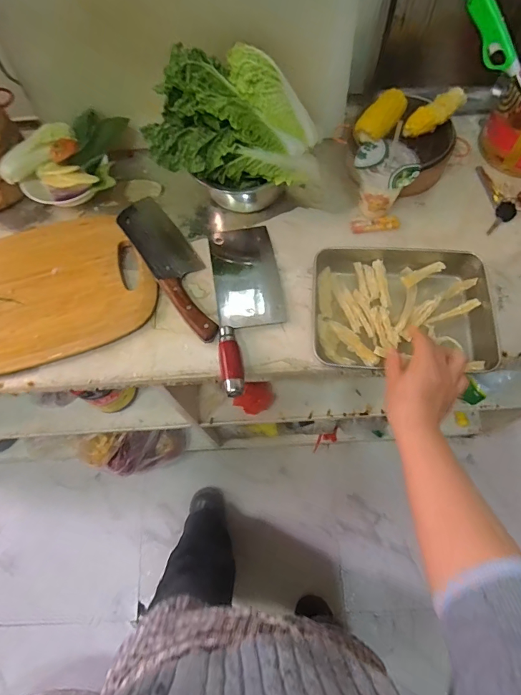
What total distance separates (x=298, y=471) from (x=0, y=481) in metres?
0.863

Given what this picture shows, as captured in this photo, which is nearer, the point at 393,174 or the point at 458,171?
the point at 393,174

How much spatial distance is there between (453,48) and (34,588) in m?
1.599

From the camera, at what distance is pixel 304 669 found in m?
0.295

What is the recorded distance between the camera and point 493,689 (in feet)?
0.787

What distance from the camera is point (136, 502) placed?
1156 millimetres

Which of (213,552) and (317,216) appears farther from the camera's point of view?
(213,552)

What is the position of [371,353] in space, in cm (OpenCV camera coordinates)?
(14.9, 0.8, 54.4)

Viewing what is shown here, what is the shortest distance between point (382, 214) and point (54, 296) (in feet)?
1.718

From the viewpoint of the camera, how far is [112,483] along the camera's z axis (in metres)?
1.177

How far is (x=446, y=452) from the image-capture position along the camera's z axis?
0.390 metres

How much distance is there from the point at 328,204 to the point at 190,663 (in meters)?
0.659

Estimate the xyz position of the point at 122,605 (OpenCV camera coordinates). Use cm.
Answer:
(-36.8, 68.8, 108.8)

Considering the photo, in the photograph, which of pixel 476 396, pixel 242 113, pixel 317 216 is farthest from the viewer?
pixel 476 396

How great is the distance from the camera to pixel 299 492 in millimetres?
1212

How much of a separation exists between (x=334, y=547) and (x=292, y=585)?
0.187m

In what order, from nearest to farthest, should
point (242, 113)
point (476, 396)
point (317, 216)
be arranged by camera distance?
point (242, 113) < point (317, 216) < point (476, 396)

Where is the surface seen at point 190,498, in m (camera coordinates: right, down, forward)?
(-0.195, 0.418, 1.128)

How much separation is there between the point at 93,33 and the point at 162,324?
51.9 centimetres

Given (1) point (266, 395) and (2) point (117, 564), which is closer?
(1) point (266, 395)

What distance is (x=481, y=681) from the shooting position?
0.818 ft

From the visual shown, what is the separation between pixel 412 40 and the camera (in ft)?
2.227

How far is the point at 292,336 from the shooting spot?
60.2 centimetres
